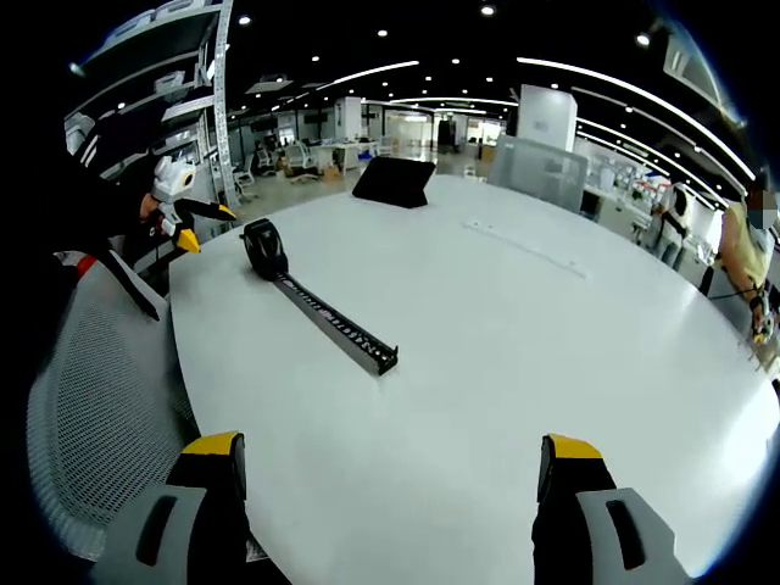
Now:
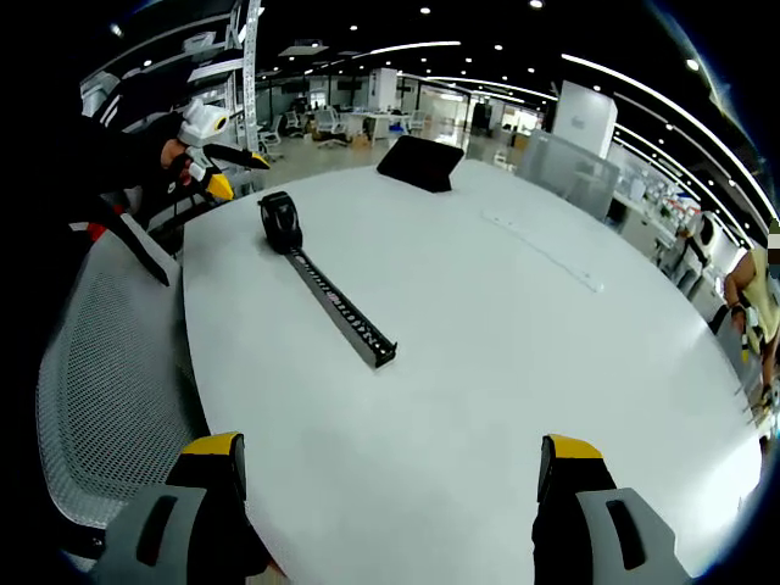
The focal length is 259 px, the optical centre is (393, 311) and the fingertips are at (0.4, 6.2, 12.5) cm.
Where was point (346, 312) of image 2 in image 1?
[341, 326]
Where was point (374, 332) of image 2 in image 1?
[373, 340]
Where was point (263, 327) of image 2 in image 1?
[257, 349]
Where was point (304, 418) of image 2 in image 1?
[307, 432]
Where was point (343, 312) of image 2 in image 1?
[337, 326]
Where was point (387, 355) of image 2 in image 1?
[389, 361]
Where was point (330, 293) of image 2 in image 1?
[323, 310]
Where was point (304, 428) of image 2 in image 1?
[304, 438]
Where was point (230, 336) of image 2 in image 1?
[224, 362]
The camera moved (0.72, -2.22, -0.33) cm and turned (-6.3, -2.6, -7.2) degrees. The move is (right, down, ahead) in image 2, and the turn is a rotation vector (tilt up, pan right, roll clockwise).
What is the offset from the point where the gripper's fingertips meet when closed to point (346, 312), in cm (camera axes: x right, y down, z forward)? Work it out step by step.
Same point in image 1: (341, 326)
Lens distortion: small
Corrected for the turn = (341, 326) rotated by (6.3, 2.6, 7.2) degrees = (353, 292)
Shift in y = 292 - 312 = -20 px
Pixels from centre = 292 - 311 = -19 px
Depth = (focal length * move down - pixels from centre * move ahead) / shift = (259 * (-2.22) - (-19) * (-0.33)) / (-20) = (-574.98 - 6.27) / (-20) = -581.25 / (-20) = 29.1 cm
Right of the camera = (x - centre x) * depth / focal length = (346 - 393) * 29.1 / 259 = -5.3 cm
Down from the camera = (y - centre y) * depth / focal length = (312 - 311) * 29.1 / 259 = 0.1 cm
Offset = (right, down, depth) - fingertips = (-5.3, 0.1, 29.1) - (0.4, 6.2, 12.5) = (-5.7, -6.1, 16.6) cm
Would closing now pinch that exact spot? no
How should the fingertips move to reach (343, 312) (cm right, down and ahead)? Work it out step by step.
Same point in image 1: (337, 326)
Lens distortion: small
Corrected for the turn = (337, 326) rotated by (6.3, 2.6, 7.2) degrees = (349, 291)
Shift in y = 291 - 312 = -21 px
Pixels from centre = 291 - 311 = -20 px
Depth = (focal length * move down - pixels from centre * move ahead) / shift = (259 * (-2.22) - (-20) * (-0.33)) / (-21) = (-574.98 - 6.6) / (-21) = -581.58 / (-21) = 27.7 cm
Right of the camera = (x - centre x) * depth / focal length = (343 - 393) * 27.7 / 259 = -5.3 cm
Down from the camera = (y - centre y) * depth / focal length = (312 - 311) * 27.7 / 259 = 0.1 cm
Offset = (right, down, depth) - fingertips = (-5.3, 0.1, 27.7) - (0.4, 6.2, 12.5) = (-5.7, -6.1, 15.2) cm
Would closing now pinch that exact spot? no
